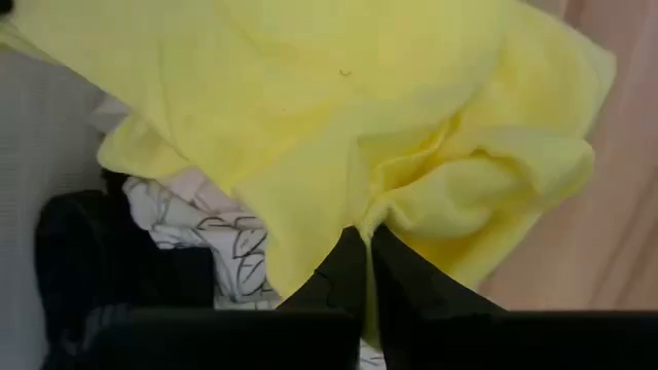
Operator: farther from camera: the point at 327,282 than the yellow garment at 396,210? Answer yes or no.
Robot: No.
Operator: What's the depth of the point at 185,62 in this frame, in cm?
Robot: 19.0
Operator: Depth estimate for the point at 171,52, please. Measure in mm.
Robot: 189
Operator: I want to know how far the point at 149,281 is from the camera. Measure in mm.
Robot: 236
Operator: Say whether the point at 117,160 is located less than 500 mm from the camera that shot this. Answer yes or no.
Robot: Yes.
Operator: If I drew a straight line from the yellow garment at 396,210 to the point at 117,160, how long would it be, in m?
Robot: 0.217
